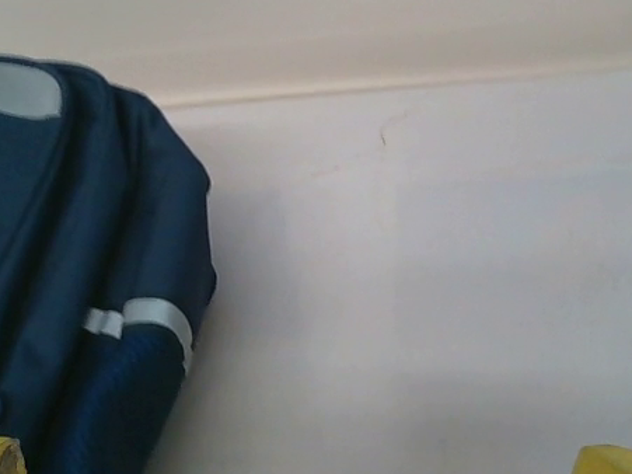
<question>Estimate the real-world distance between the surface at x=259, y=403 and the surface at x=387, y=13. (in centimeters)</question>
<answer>36 cm</answer>
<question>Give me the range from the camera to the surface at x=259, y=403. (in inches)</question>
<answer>11 in</answer>
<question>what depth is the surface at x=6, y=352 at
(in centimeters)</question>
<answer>20 cm</answer>
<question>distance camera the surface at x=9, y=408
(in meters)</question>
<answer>0.19 m</answer>
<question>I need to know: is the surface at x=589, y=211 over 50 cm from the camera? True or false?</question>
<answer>false</answer>
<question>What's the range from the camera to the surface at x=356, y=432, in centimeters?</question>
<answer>25 cm</answer>
